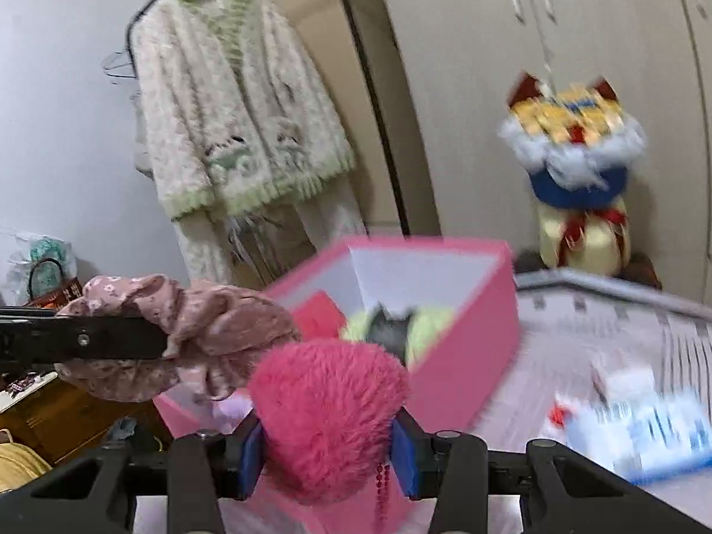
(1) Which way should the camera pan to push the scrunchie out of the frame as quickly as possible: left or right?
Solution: right
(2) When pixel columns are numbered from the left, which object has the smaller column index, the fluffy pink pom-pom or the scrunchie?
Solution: the scrunchie
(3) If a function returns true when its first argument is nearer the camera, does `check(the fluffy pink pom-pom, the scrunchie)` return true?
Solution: yes
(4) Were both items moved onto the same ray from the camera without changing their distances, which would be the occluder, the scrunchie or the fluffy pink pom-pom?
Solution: the fluffy pink pom-pom
